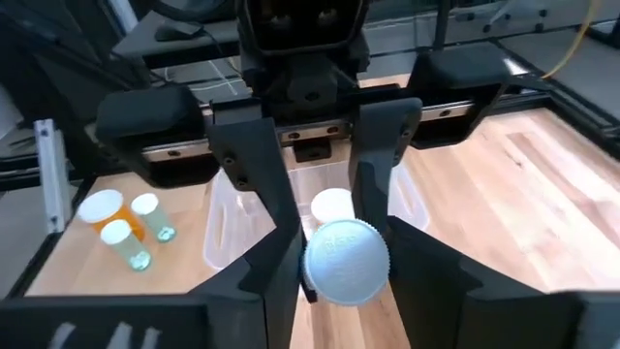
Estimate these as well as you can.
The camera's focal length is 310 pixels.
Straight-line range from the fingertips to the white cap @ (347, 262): 21mm.
